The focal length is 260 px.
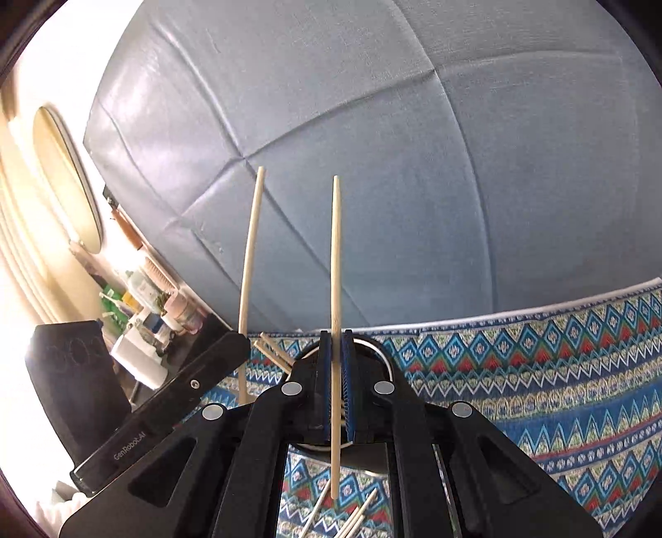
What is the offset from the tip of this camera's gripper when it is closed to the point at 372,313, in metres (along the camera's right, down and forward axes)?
(0.064, 0.023, 0.255)

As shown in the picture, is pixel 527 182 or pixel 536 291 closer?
pixel 527 182

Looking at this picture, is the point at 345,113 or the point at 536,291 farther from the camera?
the point at 536,291

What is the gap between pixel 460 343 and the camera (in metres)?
0.316

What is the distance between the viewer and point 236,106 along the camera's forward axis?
20.7 centimetres

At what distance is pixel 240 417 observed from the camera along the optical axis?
74 millimetres

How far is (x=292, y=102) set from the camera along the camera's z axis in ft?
0.631

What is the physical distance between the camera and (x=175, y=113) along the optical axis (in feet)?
0.735

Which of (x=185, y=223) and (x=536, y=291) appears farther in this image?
(x=185, y=223)

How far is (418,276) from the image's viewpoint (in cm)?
29.9

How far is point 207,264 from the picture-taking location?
436 mm

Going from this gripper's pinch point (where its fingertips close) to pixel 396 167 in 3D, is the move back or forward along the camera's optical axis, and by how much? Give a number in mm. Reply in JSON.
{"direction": "forward", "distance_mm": 82}

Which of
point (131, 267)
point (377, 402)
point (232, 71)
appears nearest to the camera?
point (377, 402)

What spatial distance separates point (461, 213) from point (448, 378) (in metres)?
0.212

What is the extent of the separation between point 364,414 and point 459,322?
1.034 ft

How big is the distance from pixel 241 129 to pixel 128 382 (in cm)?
83.7

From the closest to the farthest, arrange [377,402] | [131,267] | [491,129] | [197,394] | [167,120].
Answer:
[377,402] < [197,394] < [491,129] < [167,120] < [131,267]

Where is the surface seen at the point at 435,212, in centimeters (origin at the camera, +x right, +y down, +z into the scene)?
(10.3, -6.2, 23.0)

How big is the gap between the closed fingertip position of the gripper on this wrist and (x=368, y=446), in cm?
14.0

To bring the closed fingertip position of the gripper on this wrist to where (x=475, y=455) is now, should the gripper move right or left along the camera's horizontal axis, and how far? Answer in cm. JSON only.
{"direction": "right", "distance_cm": 3.8}

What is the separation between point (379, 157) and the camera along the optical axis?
0.209m

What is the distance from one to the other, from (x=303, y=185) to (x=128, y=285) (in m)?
0.674

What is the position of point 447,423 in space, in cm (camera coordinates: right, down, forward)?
(3.7, 4.7, 6.4)

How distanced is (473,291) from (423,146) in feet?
0.635

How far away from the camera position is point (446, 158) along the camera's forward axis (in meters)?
0.189

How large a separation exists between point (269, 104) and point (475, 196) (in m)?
0.214

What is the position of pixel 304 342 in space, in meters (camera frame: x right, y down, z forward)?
(-0.049, 0.125, 0.467)
